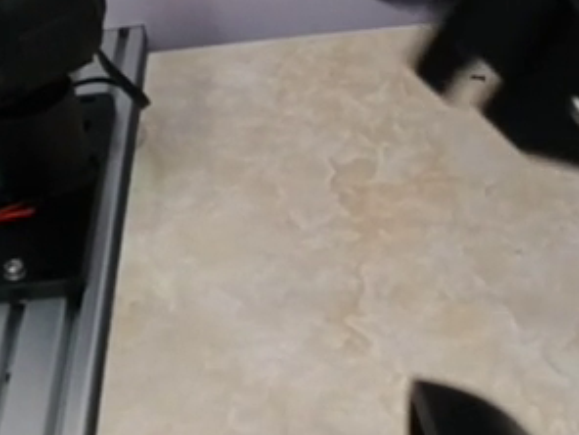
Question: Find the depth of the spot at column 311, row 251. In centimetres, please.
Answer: approx. 51.6 centimetres

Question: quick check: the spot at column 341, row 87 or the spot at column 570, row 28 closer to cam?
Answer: the spot at column 570, row 28

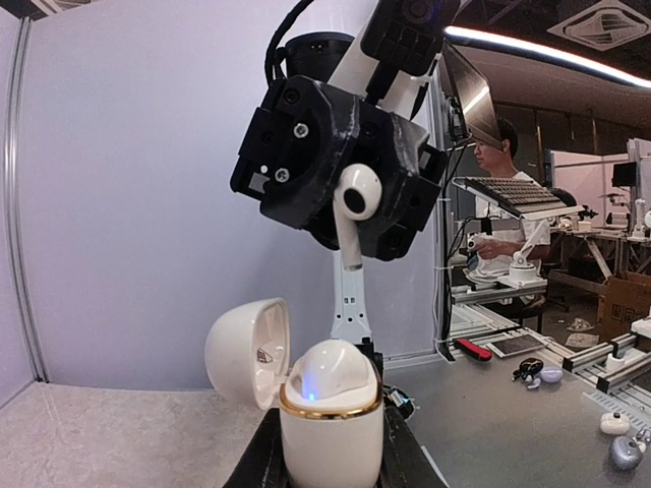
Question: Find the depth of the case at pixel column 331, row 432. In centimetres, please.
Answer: approx. 6.3 centimetres

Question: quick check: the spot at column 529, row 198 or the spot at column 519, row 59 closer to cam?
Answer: the spot at column 529, row 198

